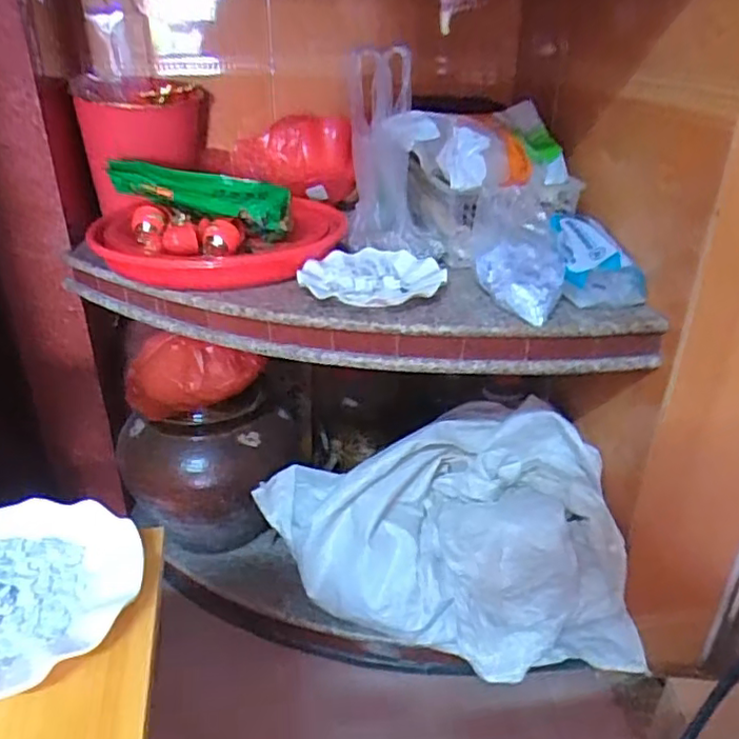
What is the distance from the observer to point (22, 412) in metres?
1.15

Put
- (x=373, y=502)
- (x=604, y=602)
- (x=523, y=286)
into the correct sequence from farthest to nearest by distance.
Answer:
(x=373, y=502)
(x=604, y=602)
(x=523, y=286)

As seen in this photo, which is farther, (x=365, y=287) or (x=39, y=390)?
(x=39, y=390)

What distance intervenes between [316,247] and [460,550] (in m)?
0.45

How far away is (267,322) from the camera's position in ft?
2.60

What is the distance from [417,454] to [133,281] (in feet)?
1.56

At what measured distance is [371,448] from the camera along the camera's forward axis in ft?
4.55

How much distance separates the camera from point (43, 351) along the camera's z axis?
108.6cm

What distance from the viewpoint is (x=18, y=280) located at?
1014 mm

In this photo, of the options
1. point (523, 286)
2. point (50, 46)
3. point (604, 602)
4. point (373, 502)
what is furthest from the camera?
point (50, 46)

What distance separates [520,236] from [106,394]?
2.537 feet

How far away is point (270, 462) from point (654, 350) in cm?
62.3

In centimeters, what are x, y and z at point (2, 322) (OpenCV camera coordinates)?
(-59.4, -7.6, 104.9)

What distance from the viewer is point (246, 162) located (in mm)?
1069

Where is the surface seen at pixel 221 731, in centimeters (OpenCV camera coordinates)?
(-21.1, 51.5, 92.2)

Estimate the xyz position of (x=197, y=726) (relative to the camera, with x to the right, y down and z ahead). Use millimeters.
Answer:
(-245, 508, 921)

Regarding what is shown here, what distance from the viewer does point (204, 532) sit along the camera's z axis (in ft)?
3.60

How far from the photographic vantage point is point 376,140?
0.79 m

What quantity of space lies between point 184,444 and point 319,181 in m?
0.48

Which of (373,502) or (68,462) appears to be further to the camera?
(68,462)

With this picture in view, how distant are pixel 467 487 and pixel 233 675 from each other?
46.6cm

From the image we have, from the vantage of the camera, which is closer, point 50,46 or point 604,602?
point 604,602

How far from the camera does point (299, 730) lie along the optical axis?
3.087 ft
